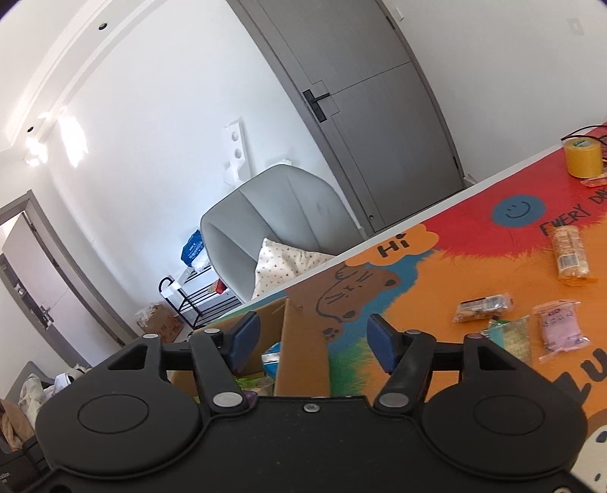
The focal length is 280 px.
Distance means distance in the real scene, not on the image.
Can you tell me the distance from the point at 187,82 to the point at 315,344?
6.427 feet

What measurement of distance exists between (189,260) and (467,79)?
2144 mm

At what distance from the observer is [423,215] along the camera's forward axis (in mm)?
491

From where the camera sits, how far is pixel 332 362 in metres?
0.33

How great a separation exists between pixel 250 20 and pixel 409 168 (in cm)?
150.0

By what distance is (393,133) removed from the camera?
172.9 cm

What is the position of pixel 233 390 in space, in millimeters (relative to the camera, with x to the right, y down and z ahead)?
(-19, 33, 60)

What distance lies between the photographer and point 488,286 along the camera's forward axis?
0.29m

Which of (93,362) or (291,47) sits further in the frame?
(93,362)

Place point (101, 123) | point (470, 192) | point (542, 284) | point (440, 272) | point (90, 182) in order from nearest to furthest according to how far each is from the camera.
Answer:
1. point (542, 284)
2. point (440, 272)
3. point (470, 192)
4. point (101, 123)
5. point (90, 182)

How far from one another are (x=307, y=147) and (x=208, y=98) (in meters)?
0.77

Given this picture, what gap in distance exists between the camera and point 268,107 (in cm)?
165.5

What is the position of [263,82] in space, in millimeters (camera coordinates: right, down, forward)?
(-312, -1079, 1577)

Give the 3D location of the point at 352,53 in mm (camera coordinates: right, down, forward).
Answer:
(260, -1255, 1481)

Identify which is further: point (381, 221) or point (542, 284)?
point (381, 221)

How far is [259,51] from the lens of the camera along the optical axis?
1.48m

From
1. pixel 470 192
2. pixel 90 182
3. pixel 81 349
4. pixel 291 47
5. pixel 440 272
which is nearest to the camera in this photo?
pixel 440 272

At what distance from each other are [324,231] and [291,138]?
3.457 ft

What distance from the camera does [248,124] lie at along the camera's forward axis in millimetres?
1703

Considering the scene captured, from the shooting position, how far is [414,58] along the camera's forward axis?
1.46 m

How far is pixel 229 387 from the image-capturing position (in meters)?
0.06

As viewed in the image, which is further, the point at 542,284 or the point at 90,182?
the point at 90,182

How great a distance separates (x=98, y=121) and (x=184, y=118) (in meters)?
0.83
